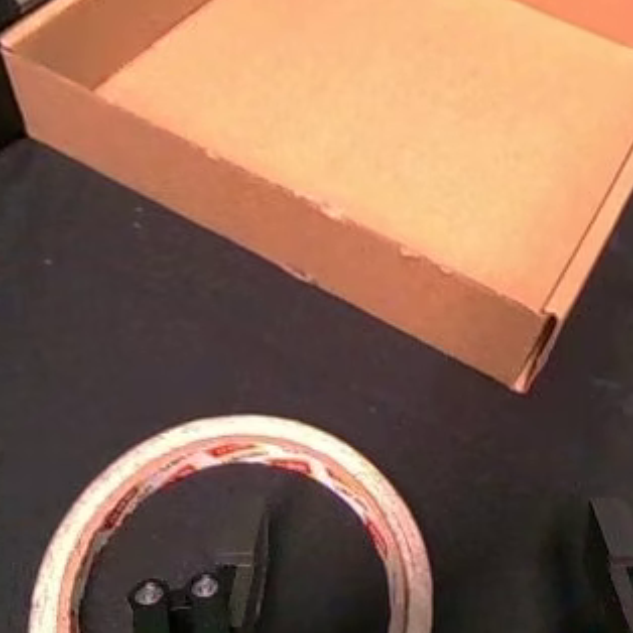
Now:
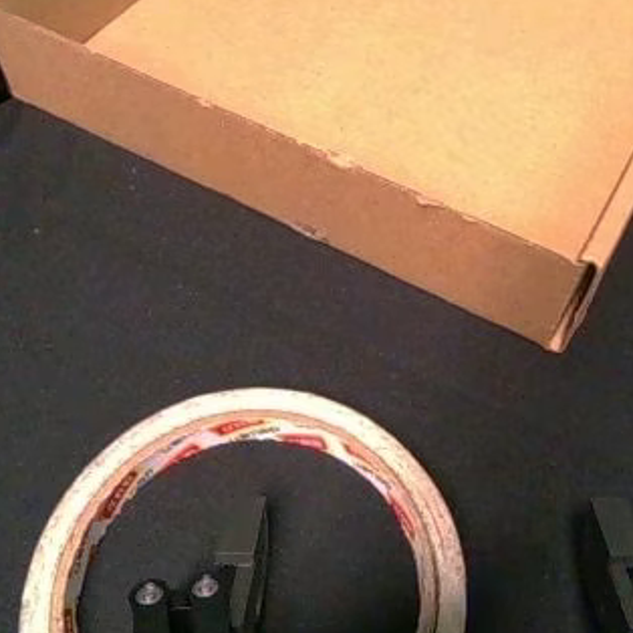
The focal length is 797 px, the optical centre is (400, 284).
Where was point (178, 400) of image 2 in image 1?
[178, 423]
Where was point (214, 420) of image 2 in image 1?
[210, 443]
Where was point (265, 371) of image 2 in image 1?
[257, 400]
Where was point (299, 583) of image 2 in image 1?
[282, 593]
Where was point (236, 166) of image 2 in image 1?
[237, 211]
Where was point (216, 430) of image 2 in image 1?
[211, 452]
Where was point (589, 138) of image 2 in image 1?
[557, 197]
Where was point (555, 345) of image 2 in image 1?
[519, 386]
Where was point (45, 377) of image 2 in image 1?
[54, 398]
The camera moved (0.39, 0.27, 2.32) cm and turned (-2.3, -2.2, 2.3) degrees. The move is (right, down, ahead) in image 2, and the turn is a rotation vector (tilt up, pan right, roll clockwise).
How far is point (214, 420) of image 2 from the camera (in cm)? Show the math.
In image 1: (210, 443)
Lens distortion: small
Without the rotation = (210, 443) rotated by (2.3, 2.2, -2.3) degrees = (249, 416)
Shift in x = 249 - 214 = 35 px
Pixels from centre = 249 - 400 = -151 px
Depth = (focal length * move right - pixels from centre * move ahead) / shift = (797 * 0.39 - (-151) * 2.32) / 35 = (310.83 - (-350.32)) / 35 = 661.15 / 35 = 18.9 cm
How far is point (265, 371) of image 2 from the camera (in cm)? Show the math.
In image 1: (257, 400)
Lens distortion: small
Without the rotation = (257, 400) rotated by (2.3, 2.2, -2.3) degrees = (293, 372)
Shift in x = 293 - 265 = 28 px
Pixels from centre = 293 - 400 = -107 px
Depth = (focal length * move right - pixels from centre * move ahead) / shift = (797 * 0.39 - (-107) * 2.32) / 28 = (310.83 - (-248.24)) / 28 = 559.07 / 28 = 20.0 cm
